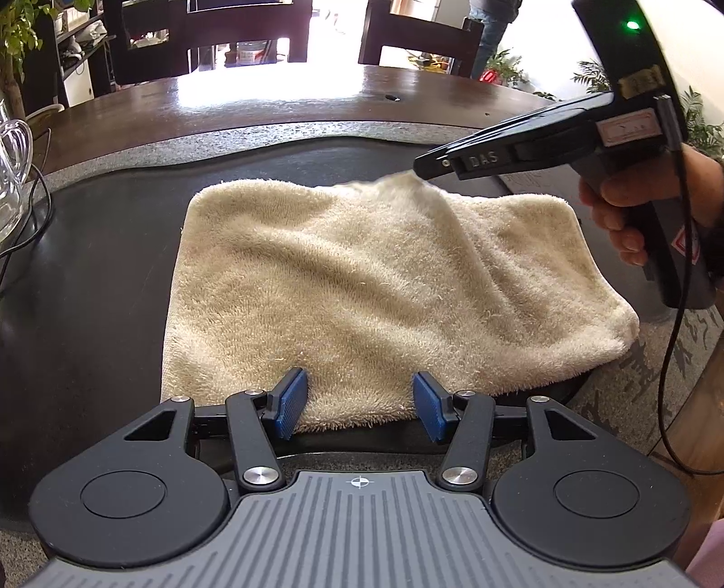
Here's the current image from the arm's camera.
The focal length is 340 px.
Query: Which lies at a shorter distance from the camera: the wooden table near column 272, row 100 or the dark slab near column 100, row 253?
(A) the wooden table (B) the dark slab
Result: B
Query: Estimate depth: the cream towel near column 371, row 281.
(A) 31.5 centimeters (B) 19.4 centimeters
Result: B
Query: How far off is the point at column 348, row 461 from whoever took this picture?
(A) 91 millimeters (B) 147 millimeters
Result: B
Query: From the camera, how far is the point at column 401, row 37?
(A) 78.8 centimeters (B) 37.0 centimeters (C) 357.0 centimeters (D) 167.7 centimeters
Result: A
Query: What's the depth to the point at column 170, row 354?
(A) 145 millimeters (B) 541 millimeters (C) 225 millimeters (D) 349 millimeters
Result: A
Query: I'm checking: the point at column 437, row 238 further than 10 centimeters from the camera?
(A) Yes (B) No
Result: A
